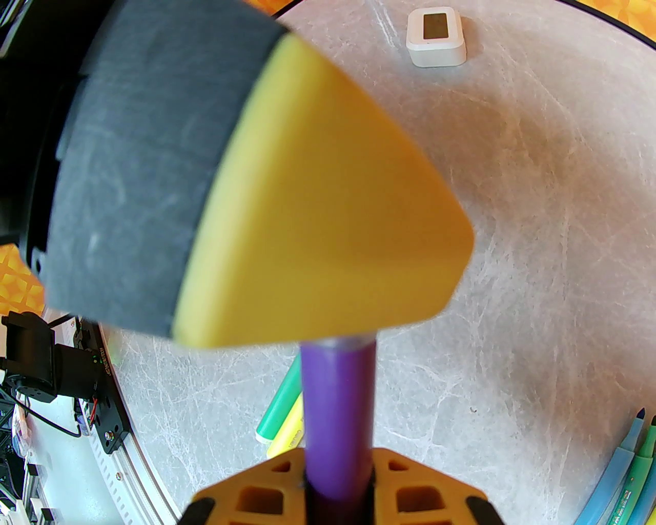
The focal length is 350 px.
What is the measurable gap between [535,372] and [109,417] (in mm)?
397

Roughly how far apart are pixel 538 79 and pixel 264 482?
330 mm

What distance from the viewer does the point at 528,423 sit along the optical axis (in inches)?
6.23

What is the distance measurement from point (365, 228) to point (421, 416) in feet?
0.593

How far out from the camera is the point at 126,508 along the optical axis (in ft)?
0.857

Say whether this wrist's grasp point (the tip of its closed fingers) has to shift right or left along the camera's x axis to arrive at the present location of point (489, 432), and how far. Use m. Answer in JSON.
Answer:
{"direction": "right", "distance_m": 0.088}

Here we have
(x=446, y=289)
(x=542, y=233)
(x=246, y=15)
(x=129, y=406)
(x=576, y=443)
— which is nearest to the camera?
(x=246, y=15)

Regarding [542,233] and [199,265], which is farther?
[542,233]

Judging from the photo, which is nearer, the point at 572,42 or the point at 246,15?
the point at 246,15

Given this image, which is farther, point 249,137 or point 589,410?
point 589,410

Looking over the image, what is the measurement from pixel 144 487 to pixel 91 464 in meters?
0.134

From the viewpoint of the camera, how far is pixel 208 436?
24.5cm

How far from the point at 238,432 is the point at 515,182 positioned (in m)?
0.269

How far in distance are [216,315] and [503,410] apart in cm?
18.7

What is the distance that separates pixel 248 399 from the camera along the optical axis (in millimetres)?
240

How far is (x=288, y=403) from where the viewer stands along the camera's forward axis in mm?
213

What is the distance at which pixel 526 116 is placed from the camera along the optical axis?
211mm

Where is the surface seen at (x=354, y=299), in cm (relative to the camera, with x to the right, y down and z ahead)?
(0.3, 0.2, 3.9)

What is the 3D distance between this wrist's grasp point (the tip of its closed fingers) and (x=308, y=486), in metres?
0.024

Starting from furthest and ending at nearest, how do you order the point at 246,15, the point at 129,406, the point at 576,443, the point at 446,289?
the point at 129,406 → the point at 576,443 → the point at 446,289 → the point at 246,15

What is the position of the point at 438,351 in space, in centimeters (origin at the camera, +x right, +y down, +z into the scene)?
(6.4, 4.2, 19.5)

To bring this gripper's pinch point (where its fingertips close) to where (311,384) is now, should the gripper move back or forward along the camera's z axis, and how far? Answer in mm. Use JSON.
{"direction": "back", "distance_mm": 32}

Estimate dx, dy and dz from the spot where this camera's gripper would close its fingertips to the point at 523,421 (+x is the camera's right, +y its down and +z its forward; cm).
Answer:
(10.7, 3.1, 7.0)

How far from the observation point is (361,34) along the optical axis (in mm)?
324

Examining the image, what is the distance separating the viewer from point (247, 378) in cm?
24.5

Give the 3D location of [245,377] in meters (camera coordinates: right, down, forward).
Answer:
(-0.064, 0.072, 0.247)

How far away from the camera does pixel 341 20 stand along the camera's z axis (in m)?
0.354
